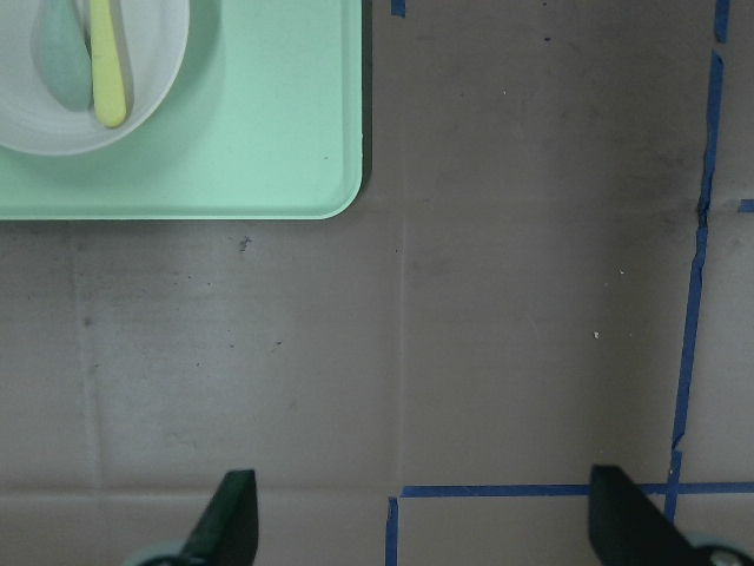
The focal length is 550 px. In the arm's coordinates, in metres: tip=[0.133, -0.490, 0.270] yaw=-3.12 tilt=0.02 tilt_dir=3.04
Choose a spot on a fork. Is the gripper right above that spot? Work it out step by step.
Fork: at (106, 66)
Going straight down, the gripper lands at: (389, 317)
Error right in the picture ≈ -0.195 m
Error up in the picture ≈ 0.187 m
Picture right, in the arm's axes = (cos(yaw), sin(yaw)) = (cos(-3.12), sin(-3.12)) = (-1.000, -0.022)
Picture up, in the arm's axes = (-sin(yaw), cos(yaw)) = (0.022, -1.000)
Move = error right × picture right + error up × picture up = -0.195 × (-1.000, -0.022) + 0.187 × (0.022, -1.000) = (0.199, -0.183) m
New position = tip + move = (0.133, -0.490) + (0.199, -0.183) = (0.332, -0.673) m
Length of the move = √(0.199² + (-0.183)²) = 0.270 m
Lined up (within 0.02 m)? 0.270 ≥ 0.02, so no
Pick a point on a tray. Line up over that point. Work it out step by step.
Tray: at (236, 164)
Going straight down, the gripper lands at: (389, 317)
Error right in the picture ≈ -0.112 m
Error up in the picture ≈ 0.120 m
Picture right, in the arm's axes = (cos(yaw), sin(yaw)) = (cos(-3.12), sin(-3.12)) = (-1.000, -0.022)
Picture up, in the arm's axes = (-sin(yaw), cos(yaw)) = (0.022, -1.000)
Move = error right × picture right + error up × picture up = -0.112 × (-1.000, -0.022) + 0.120 × (0.022, -1.000) = (0.115, -0.118) m
New position = tip + move = (0.133, -0.490) + (0.115, -0.118) = (0.248, -0.608) m
Length of the move = √(0.115² + (-0.118)²) = 0.165 m
Lined up before the move (within 0.02 m)? 0.165 ≥ 0.02, so no
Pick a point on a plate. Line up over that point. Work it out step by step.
Plate: at (147, 87)
Going straight down, the gripper lands at: (389, 317)
Error right in the picture ≈ -0.172 m
Error up in the picture ≈ 0.176 m
Picture right, in the arm's axes = (cos(yaw), sin(yaw)) = (cos(-3.12), sin(-3.12)) = (-1.000, -0.022)
Picture up, in the arm's axes = (-sin(yaw), cos(yaw)) = (0.022, -1.000)
Move = error right × picture right + error up × picture up = -0.172 × (-1.000, -0.022) + 0.176 × (0.022, -1.000) = (0.176, -0.172) m
New position = tip + move = (0.133, -0.490) + (0.176, -0.172) = (0.309, -0.662) m
Length of the move = √(0.176² + (-0.172)²) = 0.246 m
Lined up before the move (within 0.02 m)? 0.246 ≥ 0.02, so no
